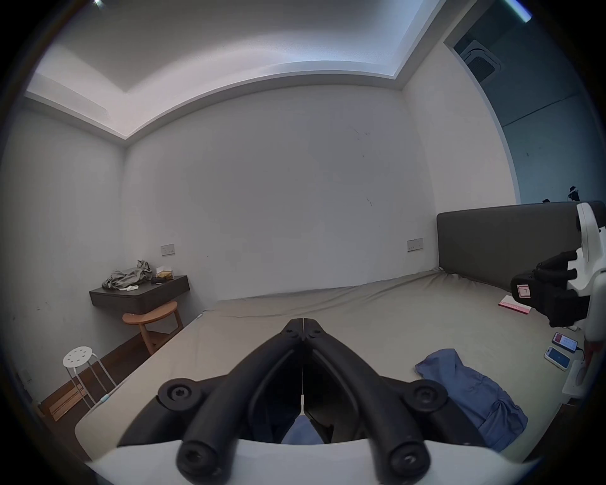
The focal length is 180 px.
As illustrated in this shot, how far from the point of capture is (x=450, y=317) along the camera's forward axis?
630 mm

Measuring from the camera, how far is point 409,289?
108.4 centimetres

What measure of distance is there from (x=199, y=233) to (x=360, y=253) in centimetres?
133.2

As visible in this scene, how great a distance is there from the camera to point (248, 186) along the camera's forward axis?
132.4 cm

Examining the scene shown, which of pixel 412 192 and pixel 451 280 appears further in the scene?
pixel 412 192

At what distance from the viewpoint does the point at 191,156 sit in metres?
1.30

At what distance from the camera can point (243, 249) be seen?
53.34 inches

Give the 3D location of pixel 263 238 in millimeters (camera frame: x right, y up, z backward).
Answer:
(-306, 36, -1349)

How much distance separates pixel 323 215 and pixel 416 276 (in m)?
0.92

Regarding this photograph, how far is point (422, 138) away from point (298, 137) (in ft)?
3.90

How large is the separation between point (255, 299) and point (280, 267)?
1.063 ft

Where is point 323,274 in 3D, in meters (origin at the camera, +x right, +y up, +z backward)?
(0.154, -0.242, -1.369)

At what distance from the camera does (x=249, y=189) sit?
132.5 cm

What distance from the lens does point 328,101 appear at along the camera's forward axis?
1.28m

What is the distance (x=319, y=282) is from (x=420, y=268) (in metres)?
0.92

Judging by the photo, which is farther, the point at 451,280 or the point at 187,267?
the point at 187,267

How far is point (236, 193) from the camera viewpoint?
1.33m

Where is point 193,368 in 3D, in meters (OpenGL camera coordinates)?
(-0.449, -0.514, -0.526)

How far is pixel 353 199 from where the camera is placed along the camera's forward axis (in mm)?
1336

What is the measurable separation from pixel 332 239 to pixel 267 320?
0.74 m
